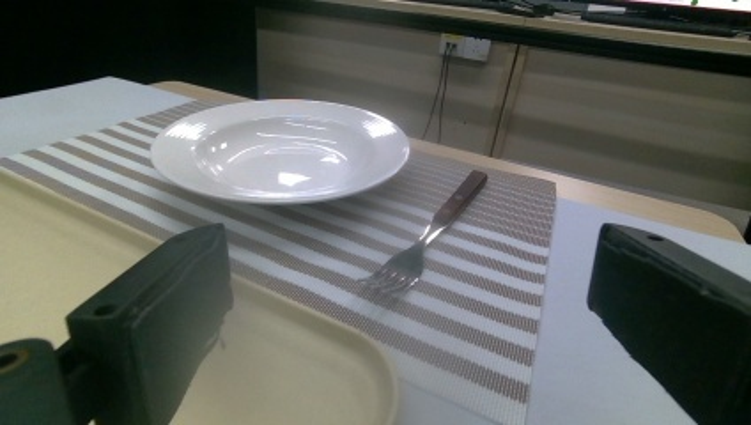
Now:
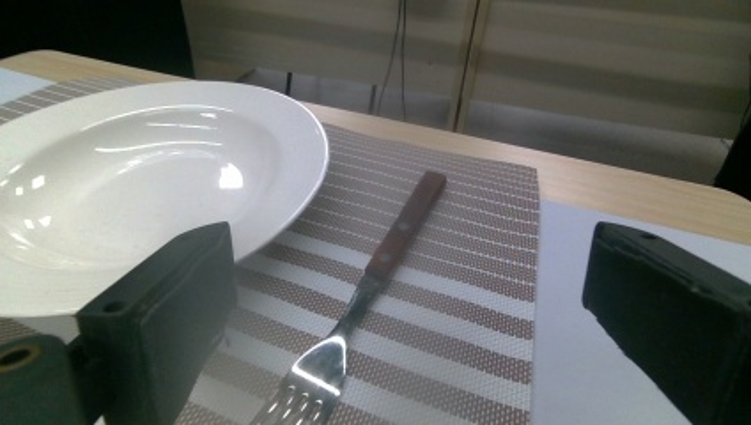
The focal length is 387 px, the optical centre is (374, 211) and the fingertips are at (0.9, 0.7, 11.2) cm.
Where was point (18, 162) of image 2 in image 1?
[214, 129]
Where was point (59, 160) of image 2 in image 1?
[232, 135]
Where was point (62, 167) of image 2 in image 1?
[234, 140]
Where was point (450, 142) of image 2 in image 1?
[487, 162]
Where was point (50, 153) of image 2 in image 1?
[231, 129]
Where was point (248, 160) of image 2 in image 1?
[352, 152]
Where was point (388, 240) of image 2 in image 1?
[447, 203]
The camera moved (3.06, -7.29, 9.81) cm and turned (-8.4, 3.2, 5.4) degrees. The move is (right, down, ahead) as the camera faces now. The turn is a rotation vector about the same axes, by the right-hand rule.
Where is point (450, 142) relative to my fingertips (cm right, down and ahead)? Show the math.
Match in image 1: (487, 162)
Lens distortion: small
Without the rotation = (487, 162) rotated by (8.4, -3.2, -5.4) degrees = (459, 94)
Disparity in y = 94 − 142 = -48 px
Pixels from centre = 94 − 211 = -117 px
Depth = (focal length × move down − pixels from centre × move ahead) / disparity = (387 × (-7.29) − (-117) × 9.81) / (-48) = (-2821.23 − (-1147.77)) / (-48) = -1673.46 / (-48) = 34.9 cm
Right of the camera = (x − centre x) × depth / focal length = (450 − 374) × 34.9 / 387 = 6.9 cm
Down from the camera = (y − centre y) × depth / focal length = (142 − 211) × 34.9 / 387 = -6.2 cm
Offset = (right, down, depth) − fingertips = (6.9, -6.2, 34.9) − (0.9, 0.7, 11.2) = (6.0, -6.9, 23.7) cm
Between the fingers? no
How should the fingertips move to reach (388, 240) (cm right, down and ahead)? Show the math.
Match in image 1: (447, 203)
Lens distortion: small
Without the rotation = (447, 203) rotated by (8.4, -3.2, -5.4) degrees = (422, 140)
Disparity in y = 140 − 240 = -100 px
Pixels from centre = 140 − 211 = -71 px
Depth = (focal length × move down − pixels from centre × move ahead) / disparity = (387 × (-7.29) − (-71) × 9.81) / (-100) = (-2821.23 − (-696.51)) / (-100) = -2124.72 / (-100) = 21.2 cm
Right of the camera = (x − centre x) × depth / focal length = (388 − 374) × 21.2 / 387 = 0.8 cm
Down from the camera = (y − centre y) × depth / focal length = (240 − 211) × 21.2 / 387 = 1.6 cm
Offset = (right, down, depth) − fingertips = (0.8, 1.6, 21.2) − (0.9, 0.7, 11.2) = (-0.1, 0.9, 10.0) cm
Between the fingers? no
